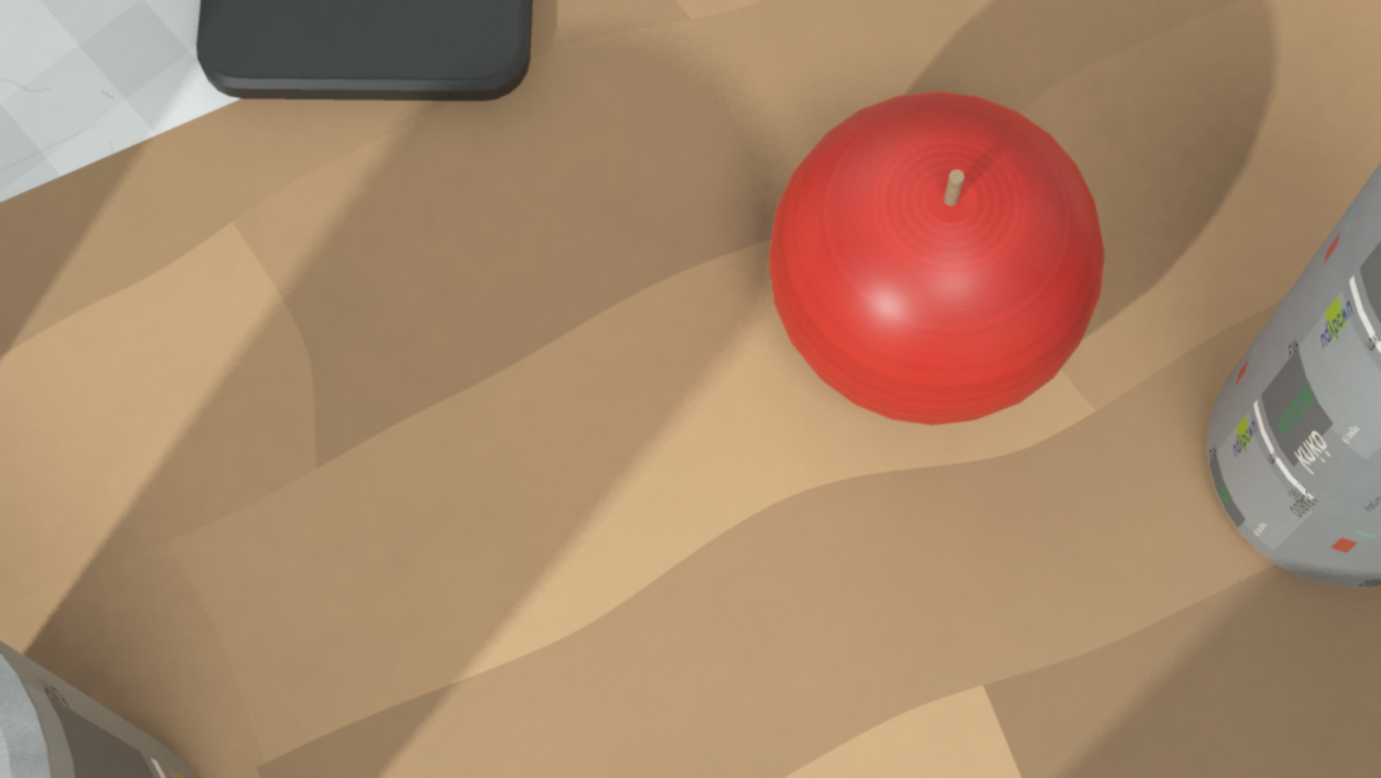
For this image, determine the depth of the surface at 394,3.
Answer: ~45.3 cm.
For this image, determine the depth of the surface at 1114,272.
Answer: ~44.2 cm.
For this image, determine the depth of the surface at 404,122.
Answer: ~45.4 cm.
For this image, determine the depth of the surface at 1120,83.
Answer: ~45.5 cm.
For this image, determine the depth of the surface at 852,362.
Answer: ~39.5 cm.
